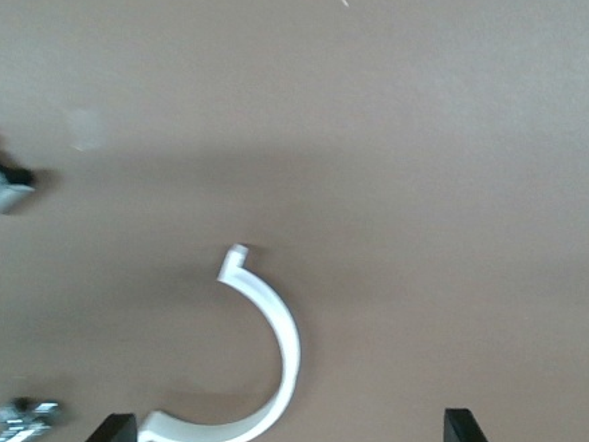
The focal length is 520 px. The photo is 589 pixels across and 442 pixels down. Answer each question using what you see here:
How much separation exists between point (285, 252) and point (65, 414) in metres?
0.246

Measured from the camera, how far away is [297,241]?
406 mm

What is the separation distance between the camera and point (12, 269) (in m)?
0.438

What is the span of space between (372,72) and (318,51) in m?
0.042

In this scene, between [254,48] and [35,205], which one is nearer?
[254,48]

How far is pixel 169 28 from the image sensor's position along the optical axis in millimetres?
384

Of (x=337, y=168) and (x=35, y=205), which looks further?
(x=35, y=205)

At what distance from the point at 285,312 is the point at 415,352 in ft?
0.362

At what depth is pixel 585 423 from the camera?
40.9 cm

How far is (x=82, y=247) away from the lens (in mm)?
427

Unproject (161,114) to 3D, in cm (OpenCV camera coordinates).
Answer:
(-9.9, -8.0, 39.7)

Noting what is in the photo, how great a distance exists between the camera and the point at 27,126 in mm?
411

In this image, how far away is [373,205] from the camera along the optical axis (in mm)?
393

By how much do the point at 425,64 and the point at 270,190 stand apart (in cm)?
14.7

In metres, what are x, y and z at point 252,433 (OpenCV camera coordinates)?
(-0.033, 0.172, 0.421)

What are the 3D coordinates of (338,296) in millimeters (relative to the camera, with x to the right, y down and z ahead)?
(35, 60, 411)

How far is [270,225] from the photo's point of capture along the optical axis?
0.406 m

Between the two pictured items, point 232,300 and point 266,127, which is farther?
point 232,300

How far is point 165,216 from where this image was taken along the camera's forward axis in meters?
0.413

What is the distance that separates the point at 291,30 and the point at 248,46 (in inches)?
1.31

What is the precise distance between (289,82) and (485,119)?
0.145 metres
